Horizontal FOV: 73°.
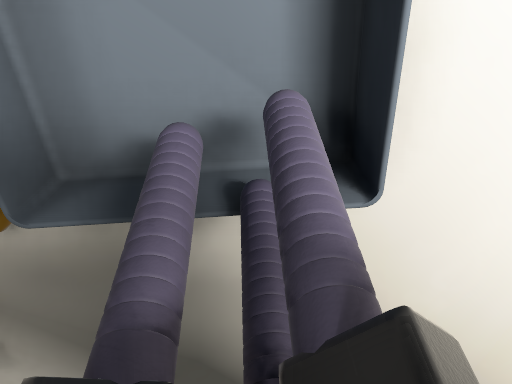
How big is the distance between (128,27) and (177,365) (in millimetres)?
241

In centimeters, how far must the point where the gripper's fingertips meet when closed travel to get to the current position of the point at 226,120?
3.5

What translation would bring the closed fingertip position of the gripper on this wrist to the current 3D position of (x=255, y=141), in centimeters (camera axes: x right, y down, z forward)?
(0.5, -0.6, 3.6)

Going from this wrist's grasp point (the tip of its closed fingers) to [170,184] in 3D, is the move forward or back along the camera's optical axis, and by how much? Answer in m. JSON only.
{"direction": "back", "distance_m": 0.041}

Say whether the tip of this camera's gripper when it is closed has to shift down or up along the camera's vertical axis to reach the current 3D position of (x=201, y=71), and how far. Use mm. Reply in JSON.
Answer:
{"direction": "up", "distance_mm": 35}

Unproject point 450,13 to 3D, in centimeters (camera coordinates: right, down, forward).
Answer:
(8.6, -7.9, 15.1)

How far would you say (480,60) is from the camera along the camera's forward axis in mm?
161

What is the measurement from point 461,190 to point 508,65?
0.068 meters

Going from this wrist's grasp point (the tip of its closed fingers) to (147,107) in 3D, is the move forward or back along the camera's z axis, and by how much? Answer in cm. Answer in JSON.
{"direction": "forward", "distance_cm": 2.5}

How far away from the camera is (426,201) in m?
0.200

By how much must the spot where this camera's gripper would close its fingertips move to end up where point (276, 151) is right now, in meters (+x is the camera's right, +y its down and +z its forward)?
(0.011, 0.009, -0.044)

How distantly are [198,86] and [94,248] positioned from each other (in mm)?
121

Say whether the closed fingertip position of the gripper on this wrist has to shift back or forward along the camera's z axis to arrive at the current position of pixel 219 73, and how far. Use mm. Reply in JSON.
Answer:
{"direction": "forward", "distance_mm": 18}

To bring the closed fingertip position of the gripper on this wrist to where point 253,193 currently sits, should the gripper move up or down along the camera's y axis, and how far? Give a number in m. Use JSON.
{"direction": "down", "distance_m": 0.020}

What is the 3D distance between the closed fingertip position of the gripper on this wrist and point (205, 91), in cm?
4.0

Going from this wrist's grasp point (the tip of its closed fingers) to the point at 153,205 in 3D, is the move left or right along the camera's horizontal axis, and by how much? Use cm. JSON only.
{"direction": "left", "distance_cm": 2.2}

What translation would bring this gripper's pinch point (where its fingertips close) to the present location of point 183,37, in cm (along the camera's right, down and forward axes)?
(-2.6, -4.8, 1.0)

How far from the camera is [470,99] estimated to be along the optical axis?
0.559 ft

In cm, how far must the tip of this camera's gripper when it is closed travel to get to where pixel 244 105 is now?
3.4

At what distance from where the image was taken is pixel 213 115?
6.60 inches
